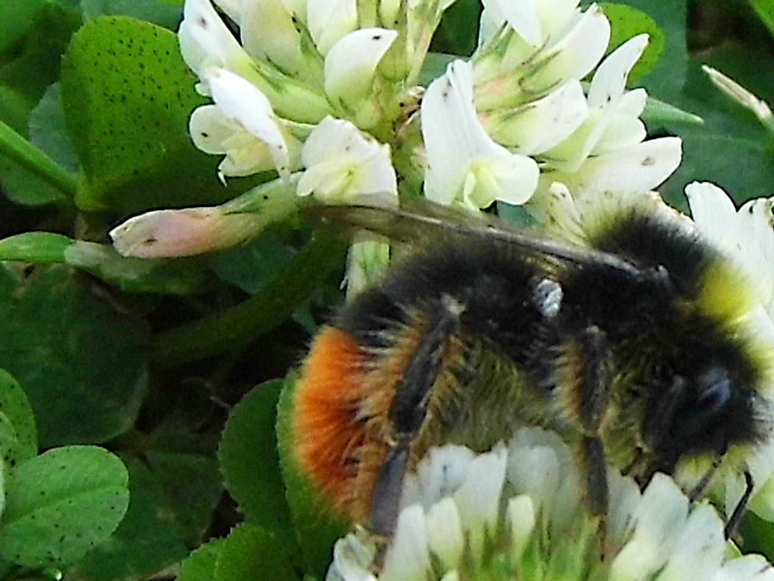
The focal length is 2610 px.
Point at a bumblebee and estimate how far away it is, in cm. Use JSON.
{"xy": [526, 354], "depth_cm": 9.3}
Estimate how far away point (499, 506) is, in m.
0.093
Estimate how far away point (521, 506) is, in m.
0.091
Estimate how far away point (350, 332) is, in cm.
9.4
